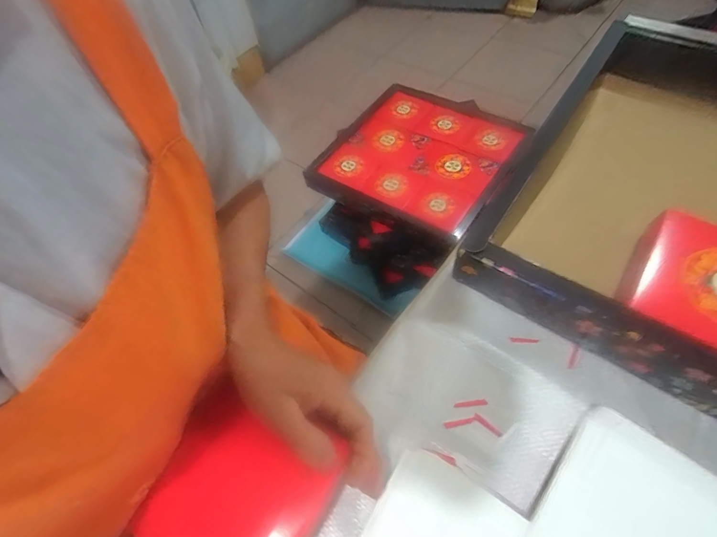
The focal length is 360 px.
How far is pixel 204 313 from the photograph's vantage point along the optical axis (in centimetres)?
20.8

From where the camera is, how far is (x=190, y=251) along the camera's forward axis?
0.640 ft

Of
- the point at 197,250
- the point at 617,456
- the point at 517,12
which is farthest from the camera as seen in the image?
the point at 517,12

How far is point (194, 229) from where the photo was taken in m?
0.199

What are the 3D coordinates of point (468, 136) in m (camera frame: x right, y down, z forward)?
(0.300, -0.359, 0.975)

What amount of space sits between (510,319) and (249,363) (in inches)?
9.51

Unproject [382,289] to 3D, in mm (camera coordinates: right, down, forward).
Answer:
(74, 64, 1093)

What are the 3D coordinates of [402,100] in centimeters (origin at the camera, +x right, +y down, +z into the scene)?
(12.8, -48.9, 103.9)

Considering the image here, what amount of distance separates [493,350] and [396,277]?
0.733 meters

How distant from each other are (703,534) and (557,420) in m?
0.102

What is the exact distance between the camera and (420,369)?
330mm

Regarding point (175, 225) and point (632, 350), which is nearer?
point (175, 225)

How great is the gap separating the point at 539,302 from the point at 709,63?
1.477 ft

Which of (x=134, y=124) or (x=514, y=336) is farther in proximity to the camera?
(x=514, y=336)

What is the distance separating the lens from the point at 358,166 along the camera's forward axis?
925 millimetres

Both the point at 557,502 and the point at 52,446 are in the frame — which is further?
the point at 557,502

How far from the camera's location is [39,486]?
0.153m

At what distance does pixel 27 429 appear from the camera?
13.6 cm

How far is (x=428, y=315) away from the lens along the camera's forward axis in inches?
13.81

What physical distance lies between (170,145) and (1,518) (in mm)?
174

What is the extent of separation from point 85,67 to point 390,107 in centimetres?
100.6

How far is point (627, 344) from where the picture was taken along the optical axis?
0.283 metres

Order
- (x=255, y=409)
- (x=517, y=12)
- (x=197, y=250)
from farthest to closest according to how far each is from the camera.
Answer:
(x=517, y=12)
(x=255, y=409)
(x=197, y=250)
